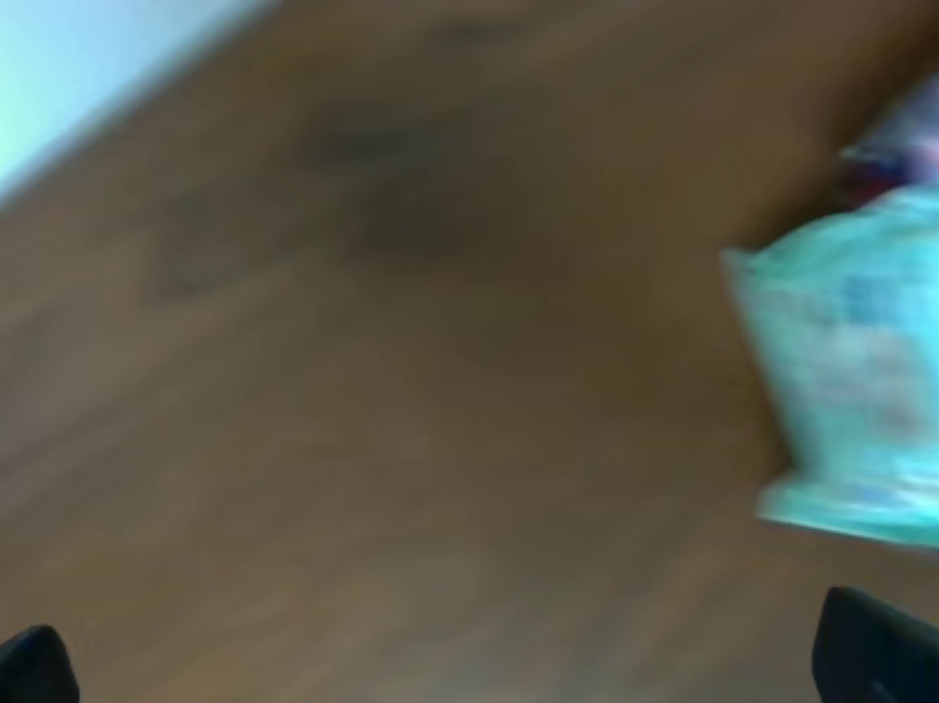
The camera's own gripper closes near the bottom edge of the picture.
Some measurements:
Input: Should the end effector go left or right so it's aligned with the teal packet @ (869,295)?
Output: right
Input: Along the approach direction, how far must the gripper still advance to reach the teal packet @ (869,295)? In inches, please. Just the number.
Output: 6.8
